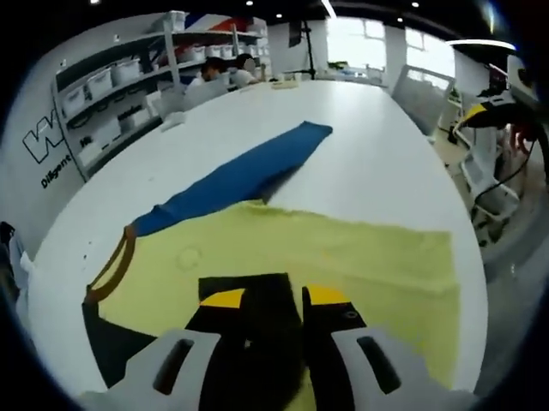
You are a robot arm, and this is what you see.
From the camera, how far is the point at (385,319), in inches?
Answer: The camera is 4.2 inches from the point at (385,319).
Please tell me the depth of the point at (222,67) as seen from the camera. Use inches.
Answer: The point at (222,67) sits about 51.1 inches away.
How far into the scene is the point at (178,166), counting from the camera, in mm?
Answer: Roughly 344 millimetres.
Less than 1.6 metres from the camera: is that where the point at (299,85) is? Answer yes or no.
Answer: yes
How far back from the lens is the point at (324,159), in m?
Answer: The camera is 0.291 metres from the point at (324,159).
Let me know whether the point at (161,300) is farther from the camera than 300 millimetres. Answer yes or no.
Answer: no
